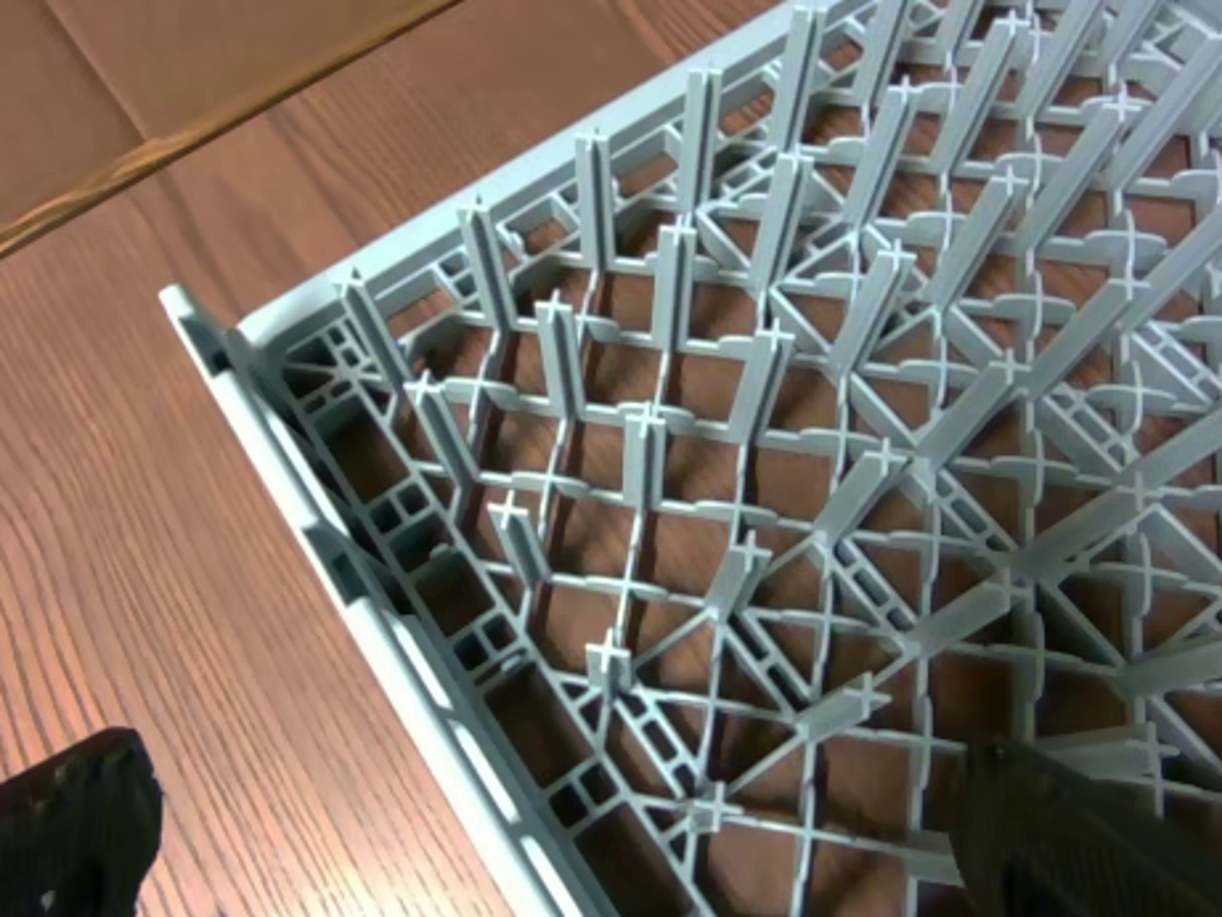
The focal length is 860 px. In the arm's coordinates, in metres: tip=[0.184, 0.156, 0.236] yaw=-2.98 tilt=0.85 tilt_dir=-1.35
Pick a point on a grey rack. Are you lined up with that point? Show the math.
Grey rack: at (1125, 380)
Going straight down, the gripper lands at: (584, 818)
Gap right in the image ≈ 0.225 m
Gap up in the image ≈ 0.169 m
Image right, in the arm's axes = (cos(yaw), sin(yaw)) = (cos(-2.98), sin(-2.98)) = (-0.987, -0.161)
Image up, in the arm's axes = (-sin(yaw), cos(yaw)) = (0.161, -0.987)
Move = gap right × image right + gap up × image up = 0.225 × (-0.987, -0.161) + 0.169 × (0.161, -0.987) = (-0.195, -0.203) m
Goal = tip + move = (0.184, 0.156) + (-0.195, -0.203) = (-0.011, -0.047) m
Distance to move = √((-0.195)² + (-0.203)²) = 0.281 m
Lined up (within 0.02 m)? 0.281 ≥ 0.02, so no
